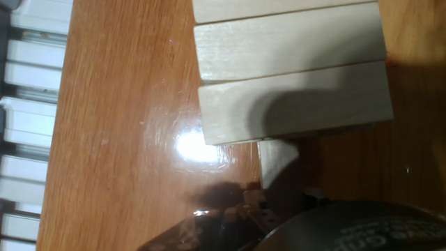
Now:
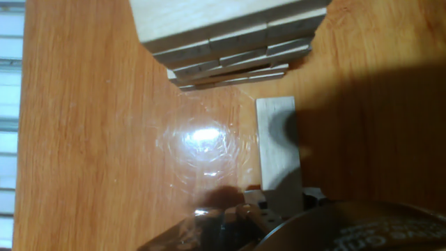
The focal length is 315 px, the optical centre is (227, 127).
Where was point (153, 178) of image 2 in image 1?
[175, 220]
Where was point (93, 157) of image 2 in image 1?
[119, 194]
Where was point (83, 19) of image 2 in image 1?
[122, 59]
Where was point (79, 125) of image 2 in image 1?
[109, 162]
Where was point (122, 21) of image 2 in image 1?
[160, 66]
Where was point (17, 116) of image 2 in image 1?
[48, 146]
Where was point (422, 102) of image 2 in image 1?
[436, 176]
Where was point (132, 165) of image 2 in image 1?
[156, 206]
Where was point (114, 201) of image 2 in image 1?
[135, 239]
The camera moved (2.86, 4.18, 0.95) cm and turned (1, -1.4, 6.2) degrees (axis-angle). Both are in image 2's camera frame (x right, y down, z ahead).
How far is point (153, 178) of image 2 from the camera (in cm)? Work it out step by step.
Match in image 1: (175, 220)
Lens distortion: small
Without the rotation = (175, 220) rotated by (-1, 1.4, -6.2) degrees = (193, 230)
Shift in y = 230 - 178 = 52 px
Pixels from centre = 230 - 127 = 103 px
Depth = (focal length * move down - pixels from centre * move ahead) / shift = (315 * 4.18 - 103 * 0.95) / 52 = (1316.7 - 97.85) / 52 = 1218.85 / 52 = 23.4 cm
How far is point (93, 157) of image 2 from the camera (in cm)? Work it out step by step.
Match in image 1: (119, 194)
Lens distortion: small
Without the rotation = (119, 194) rotated by (-1, 1.4, -6.2) degrees = (135, 210)
Shift in y = 210 - 157 = 53 px
Pixels from centre = 210 - 127 = 83 px
Depth = (focal length * move down - pixels from centre * move ahead) / shift = (315 * 4.18 - 83 * 0.95) / 53 = (1316.7 - 78.85) / 53 = 1237.85 / 53 = 23.4 cm
